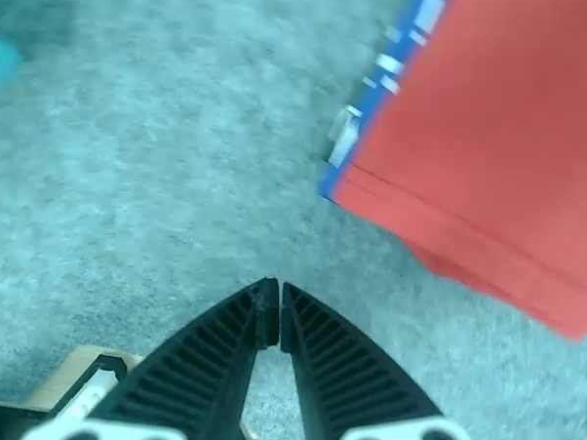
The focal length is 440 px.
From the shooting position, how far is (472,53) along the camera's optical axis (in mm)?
162

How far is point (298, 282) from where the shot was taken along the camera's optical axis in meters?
0.25

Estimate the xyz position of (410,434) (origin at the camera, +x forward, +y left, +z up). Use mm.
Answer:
(74, -20, -37)

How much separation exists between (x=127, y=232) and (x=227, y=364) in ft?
0.52

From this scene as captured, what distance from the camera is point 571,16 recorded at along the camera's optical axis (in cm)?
15.4

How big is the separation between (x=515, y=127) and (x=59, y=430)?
0.17m

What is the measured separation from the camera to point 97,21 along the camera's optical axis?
0.20 metres

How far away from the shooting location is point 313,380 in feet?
0.31

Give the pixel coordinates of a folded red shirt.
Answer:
(493, 133)

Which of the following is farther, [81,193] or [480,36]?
[81,193]

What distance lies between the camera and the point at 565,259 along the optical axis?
0.598ft

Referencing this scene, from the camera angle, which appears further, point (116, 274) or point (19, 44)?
point (116, 274)

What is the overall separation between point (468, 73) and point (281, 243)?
4.86 inches

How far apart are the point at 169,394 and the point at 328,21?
0.17 meters

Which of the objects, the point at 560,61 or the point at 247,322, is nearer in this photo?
the point at 247,322

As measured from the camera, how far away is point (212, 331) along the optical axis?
0.11 m

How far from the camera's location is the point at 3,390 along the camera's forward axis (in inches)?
10.82

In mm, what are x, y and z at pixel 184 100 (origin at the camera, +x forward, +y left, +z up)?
(212, 52, 57)
